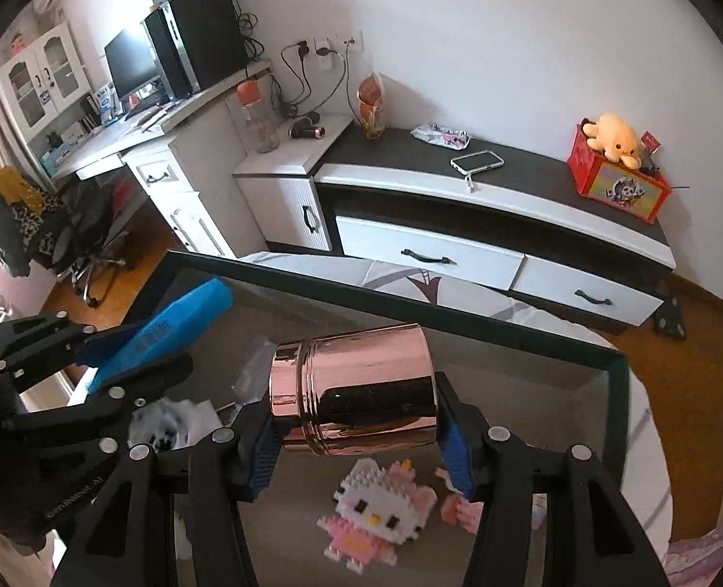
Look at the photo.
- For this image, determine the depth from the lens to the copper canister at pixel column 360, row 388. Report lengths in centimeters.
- About 8.9cm from the camera.
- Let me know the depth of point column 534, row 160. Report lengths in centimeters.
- About 78.8cm.
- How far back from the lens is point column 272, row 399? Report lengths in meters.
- 0.089m from the camera.
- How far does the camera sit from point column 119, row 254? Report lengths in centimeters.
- 143.1cm from the camera.
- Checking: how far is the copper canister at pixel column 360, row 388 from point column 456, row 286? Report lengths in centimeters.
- ~13.3cm
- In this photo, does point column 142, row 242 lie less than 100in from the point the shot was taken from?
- yes
